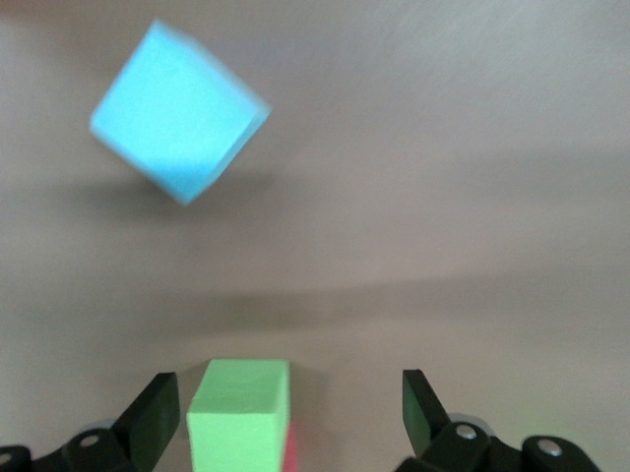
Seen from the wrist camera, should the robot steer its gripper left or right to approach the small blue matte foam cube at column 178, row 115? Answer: Left
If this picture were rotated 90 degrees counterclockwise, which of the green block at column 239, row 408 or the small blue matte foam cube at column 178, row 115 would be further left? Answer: The small blue matte foam cube
